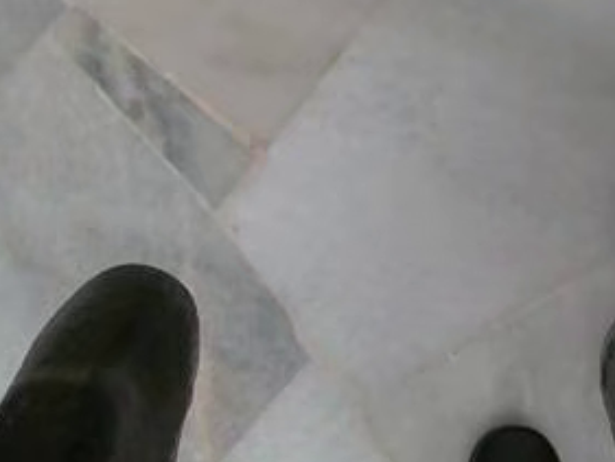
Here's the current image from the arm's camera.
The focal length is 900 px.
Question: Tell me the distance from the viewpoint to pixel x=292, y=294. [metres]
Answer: The depth is 0.642 metres.

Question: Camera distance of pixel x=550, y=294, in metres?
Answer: About 0.623 metres.

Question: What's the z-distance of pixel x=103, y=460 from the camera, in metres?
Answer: It's 0.068 metres away.

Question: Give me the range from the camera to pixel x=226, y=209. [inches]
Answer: About 26.0 inches.

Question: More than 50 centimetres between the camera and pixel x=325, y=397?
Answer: yes

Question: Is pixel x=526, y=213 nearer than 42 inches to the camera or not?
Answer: yes

